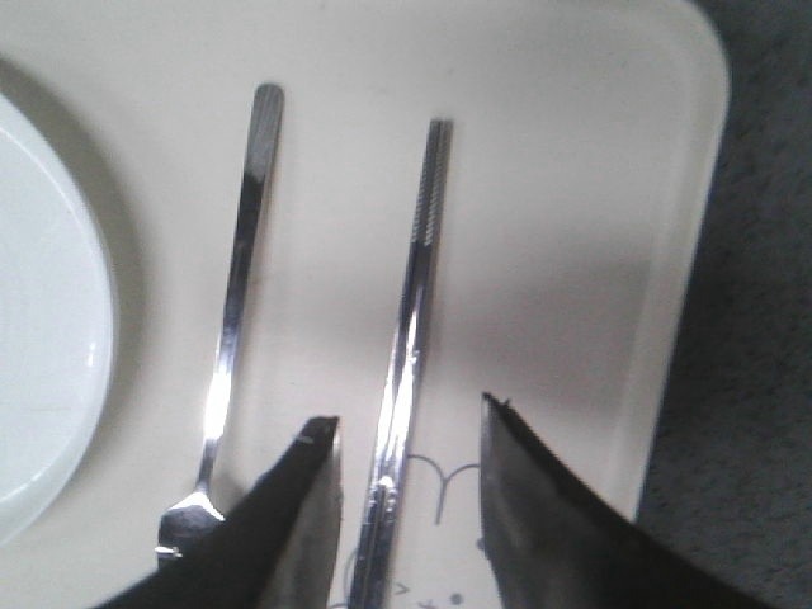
Teleop question: on the wrist feed, do I drive up or down to aim at the silver metal fork near (193,517)?
down

You're trying to reach the silver metal fork near (193,517). Move left or right?
left

How much more must the gripper move forward for its fingers to be level with the silver metal fork near (193,517) in cm?
7.3 cm

